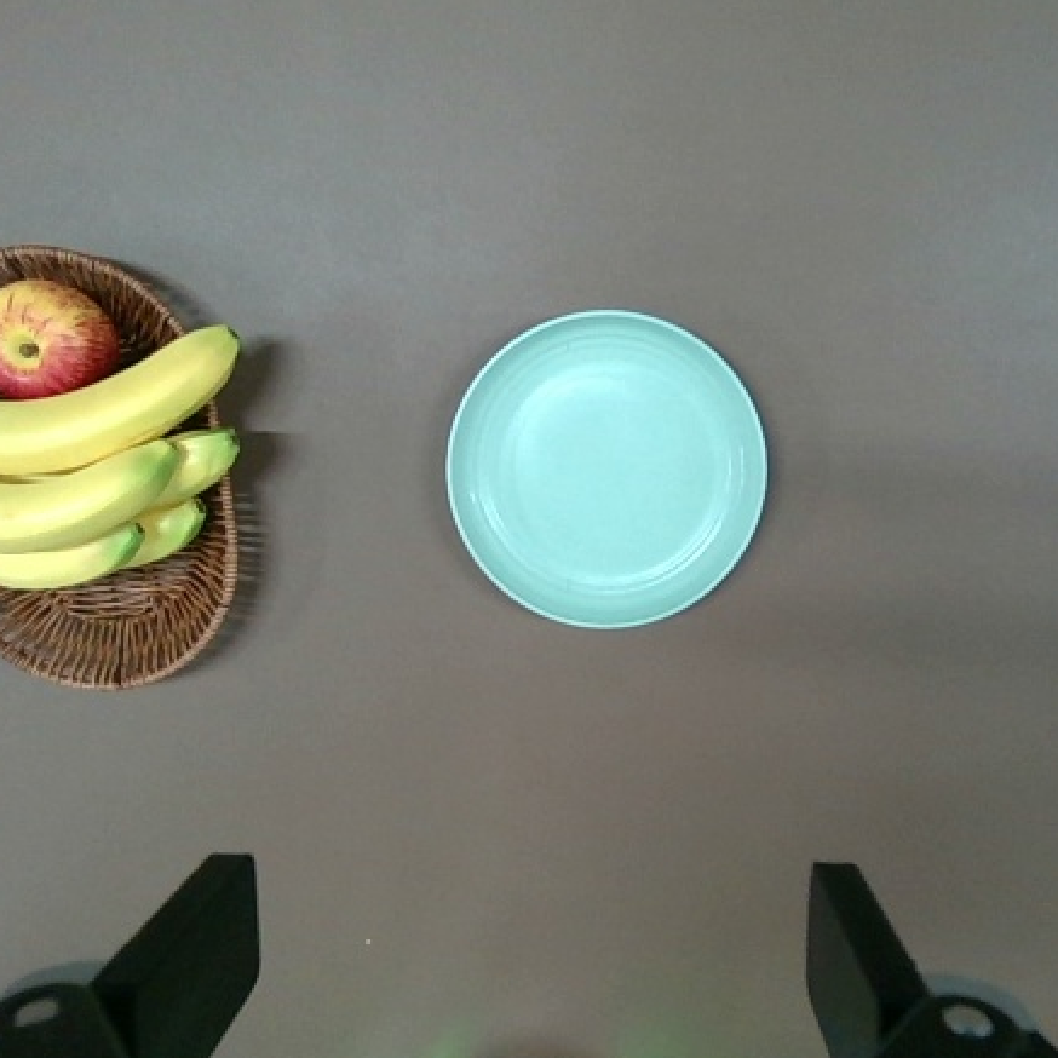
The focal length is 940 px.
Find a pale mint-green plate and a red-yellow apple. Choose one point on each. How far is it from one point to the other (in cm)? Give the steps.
Pale mint-green plate: pixel (604, 456), depth: about 60.3 cm
Red-yellow apple: pixel (39, 340), depth: about 52.8 cm
Offset across the image: about 32.6 cm
Depth offset = 60.3 - 52.8 = 7.5 cm
Straight-line distance = sqrt(offset across the image^2 + depth offset^2) = sqrt(32.6^2 + 7.5^2) = 33.5 cm
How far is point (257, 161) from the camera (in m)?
0.57
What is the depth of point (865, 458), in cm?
60.2
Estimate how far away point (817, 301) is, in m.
0.58
